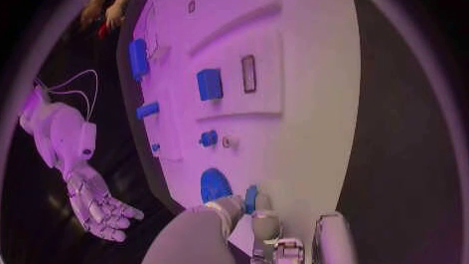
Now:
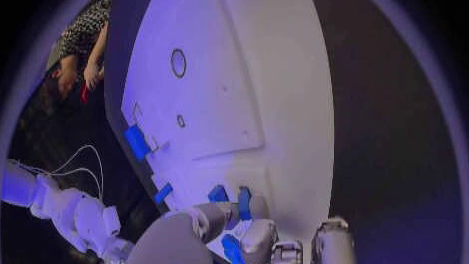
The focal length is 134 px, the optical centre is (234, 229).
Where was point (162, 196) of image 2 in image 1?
[143, 113]
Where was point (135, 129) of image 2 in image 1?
[140, 42]
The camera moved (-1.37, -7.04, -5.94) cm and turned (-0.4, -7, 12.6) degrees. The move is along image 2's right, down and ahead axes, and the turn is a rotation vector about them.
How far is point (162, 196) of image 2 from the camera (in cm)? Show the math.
In image 1: (143, 113)
Lens distortion: too large to triangulate
Estimated depth ≈ 23.6 cm
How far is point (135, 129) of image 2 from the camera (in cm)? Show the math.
In image 1: (140, 42)
Lens distortion: too large to triangulate
Estimated depth ≈ 19.6 cm
